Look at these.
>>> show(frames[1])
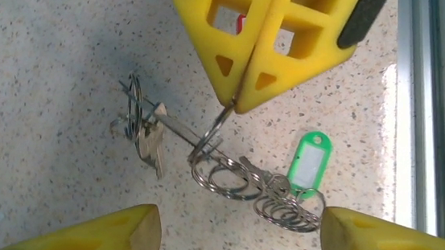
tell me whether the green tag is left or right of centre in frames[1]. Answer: Right.
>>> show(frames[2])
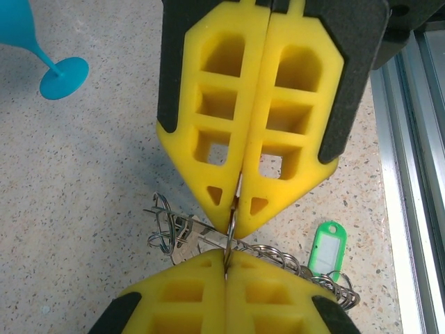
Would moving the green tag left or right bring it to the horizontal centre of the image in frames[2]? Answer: Left.
